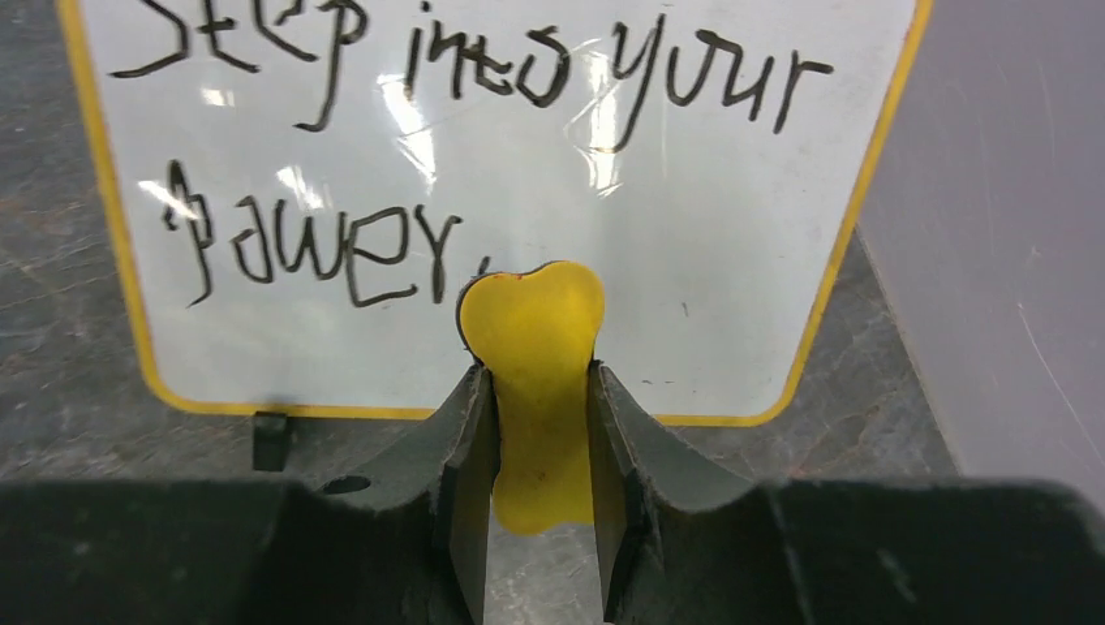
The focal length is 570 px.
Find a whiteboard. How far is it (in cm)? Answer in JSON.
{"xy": [454, 137], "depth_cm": 21.0}
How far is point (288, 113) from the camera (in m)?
0.199
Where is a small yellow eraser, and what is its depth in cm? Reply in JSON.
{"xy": [527, 313], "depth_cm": 13.6}
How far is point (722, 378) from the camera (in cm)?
27.3
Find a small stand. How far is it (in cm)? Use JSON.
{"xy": [270, 422], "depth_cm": 24.6}
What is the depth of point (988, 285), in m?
0.331
